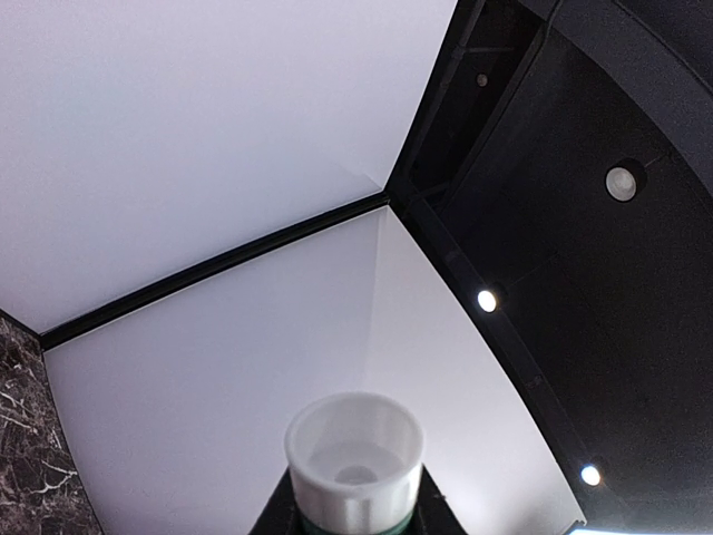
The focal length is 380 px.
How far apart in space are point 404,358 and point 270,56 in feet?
2.16

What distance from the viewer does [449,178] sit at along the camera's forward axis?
3.34 meters

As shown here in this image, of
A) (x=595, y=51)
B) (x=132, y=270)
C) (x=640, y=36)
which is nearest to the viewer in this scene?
(x=132, y=270)

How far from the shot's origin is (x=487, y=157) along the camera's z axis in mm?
2589

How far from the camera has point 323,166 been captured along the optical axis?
795 millimetres

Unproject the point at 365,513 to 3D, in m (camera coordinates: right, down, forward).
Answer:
(0.003, 0.043, 0.058)

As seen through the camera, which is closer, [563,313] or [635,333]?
[635,333]

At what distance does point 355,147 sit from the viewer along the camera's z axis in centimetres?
79.6

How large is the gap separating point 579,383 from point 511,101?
216.1 centimetres

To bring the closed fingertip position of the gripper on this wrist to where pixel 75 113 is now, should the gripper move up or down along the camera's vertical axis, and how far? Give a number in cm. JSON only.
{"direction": "up", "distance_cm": 25.3}

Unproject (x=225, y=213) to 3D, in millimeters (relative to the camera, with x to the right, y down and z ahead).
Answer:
(-248, -113, 750)

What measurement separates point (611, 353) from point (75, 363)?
299.7 cm

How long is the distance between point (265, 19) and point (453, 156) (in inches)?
120.20

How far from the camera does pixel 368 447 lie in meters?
0.07

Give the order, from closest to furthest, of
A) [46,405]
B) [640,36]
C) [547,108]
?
[46,405] → [640,36] → [547,108]

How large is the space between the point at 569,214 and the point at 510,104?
0.85 meters

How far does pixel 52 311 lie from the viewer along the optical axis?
0.66m

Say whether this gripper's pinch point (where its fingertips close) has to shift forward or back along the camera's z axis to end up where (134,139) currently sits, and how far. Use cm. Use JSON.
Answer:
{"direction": "forward", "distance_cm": 38.0}

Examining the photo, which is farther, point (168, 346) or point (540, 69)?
point (540, 69)

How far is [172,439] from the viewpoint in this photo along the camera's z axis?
2.222 ft

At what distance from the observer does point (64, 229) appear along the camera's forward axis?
51.4 centimetres

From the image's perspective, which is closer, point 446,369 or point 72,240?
point 72,240

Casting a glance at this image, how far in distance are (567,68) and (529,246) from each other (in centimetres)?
133.8

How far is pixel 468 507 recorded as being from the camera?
2.265 ft

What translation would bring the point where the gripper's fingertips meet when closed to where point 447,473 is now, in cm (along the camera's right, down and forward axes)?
(21.2, 38.3, 63.0)

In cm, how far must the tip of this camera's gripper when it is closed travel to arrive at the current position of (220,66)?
52.0

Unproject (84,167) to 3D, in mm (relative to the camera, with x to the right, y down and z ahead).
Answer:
(-382, -147, 452)
